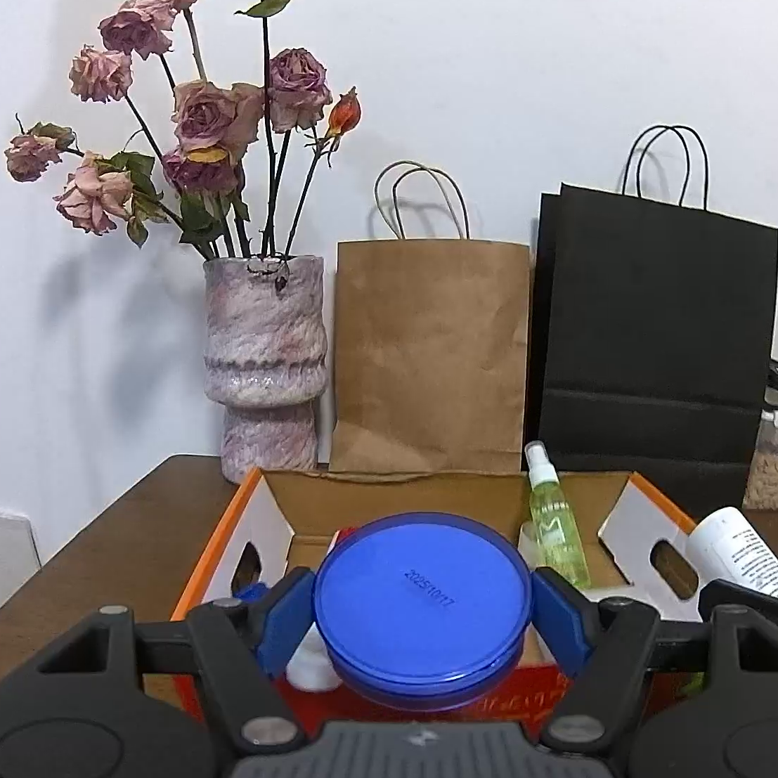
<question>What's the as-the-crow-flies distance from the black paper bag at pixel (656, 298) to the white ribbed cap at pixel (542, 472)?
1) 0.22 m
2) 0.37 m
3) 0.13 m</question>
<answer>1)</answer>
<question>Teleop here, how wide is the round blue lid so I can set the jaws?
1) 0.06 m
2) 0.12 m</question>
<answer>1)</answer>
